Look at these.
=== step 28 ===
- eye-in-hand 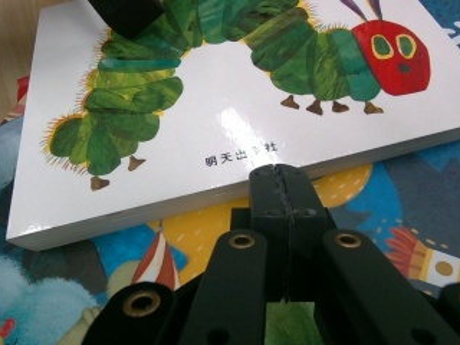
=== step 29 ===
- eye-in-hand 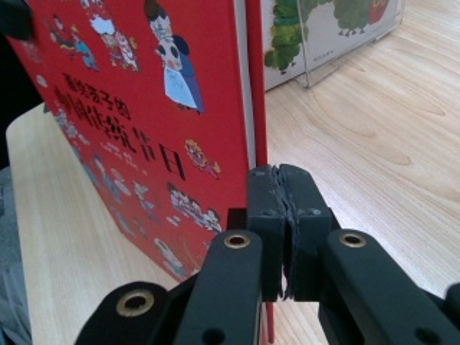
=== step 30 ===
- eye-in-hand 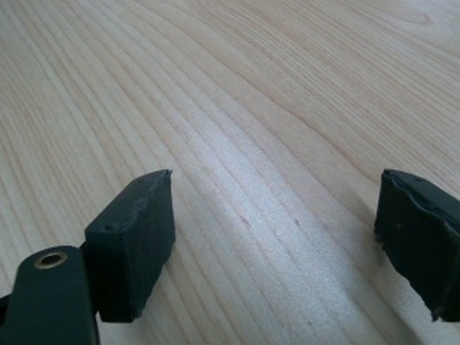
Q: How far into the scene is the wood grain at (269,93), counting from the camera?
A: 13.6 centimetres
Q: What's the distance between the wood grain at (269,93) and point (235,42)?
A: 3.8 centimetres
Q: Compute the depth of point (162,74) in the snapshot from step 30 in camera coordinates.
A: 14.5 centimetres
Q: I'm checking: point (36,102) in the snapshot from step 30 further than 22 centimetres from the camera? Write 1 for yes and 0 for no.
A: 0
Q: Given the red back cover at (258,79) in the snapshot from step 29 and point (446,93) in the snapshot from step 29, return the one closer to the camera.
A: the red back cover at (258,79) in the snapshot from step 29
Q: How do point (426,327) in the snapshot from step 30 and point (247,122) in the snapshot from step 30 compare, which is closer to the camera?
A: point (426,327) in the snapshot from step 30
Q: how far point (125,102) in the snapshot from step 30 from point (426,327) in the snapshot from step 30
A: 13.6 centimetres
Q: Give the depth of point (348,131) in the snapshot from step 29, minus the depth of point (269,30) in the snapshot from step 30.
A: 14.2 centimetres
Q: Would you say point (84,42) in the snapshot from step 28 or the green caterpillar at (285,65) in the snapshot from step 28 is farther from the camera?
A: point (84,42) in the snapshot from step 28
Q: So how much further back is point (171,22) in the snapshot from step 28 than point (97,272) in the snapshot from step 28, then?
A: 3.0 centimetres
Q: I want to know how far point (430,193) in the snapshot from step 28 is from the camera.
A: 10.6 centimetres
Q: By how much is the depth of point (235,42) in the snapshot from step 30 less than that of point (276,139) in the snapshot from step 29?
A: 16.6 centimetres
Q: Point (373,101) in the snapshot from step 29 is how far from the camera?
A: 31.1 centimetres
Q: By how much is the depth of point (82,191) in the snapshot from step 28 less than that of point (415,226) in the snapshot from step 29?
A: 13.1 centimetres
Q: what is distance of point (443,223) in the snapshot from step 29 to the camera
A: 22.6 centimetres
